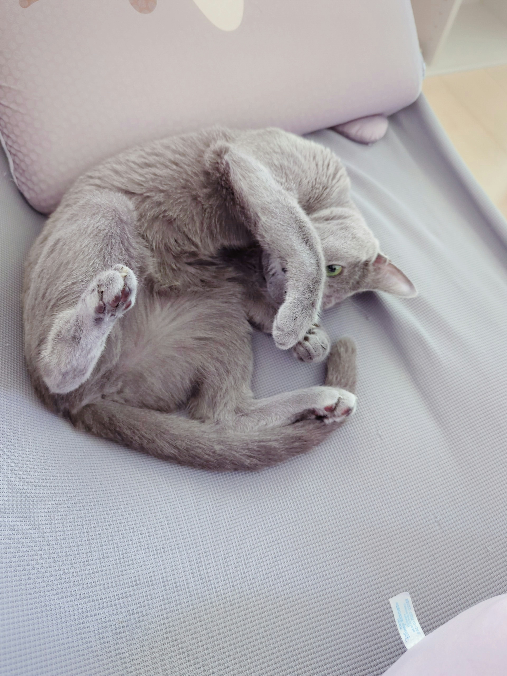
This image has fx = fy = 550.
Depth to the gray cat near [199, 296], please.
Answer: around 0.588 meters
